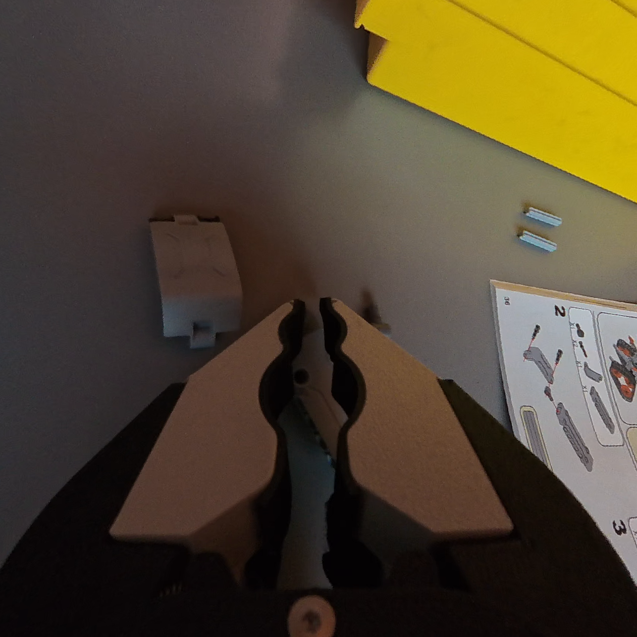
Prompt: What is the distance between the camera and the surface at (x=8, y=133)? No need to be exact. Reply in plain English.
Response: Depth: 13 cm.

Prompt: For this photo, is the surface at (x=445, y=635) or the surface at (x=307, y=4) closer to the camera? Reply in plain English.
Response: The nearer one is the surface at (x=445, y=635).

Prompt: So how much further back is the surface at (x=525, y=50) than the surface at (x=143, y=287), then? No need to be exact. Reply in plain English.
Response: Something like 4 cm.

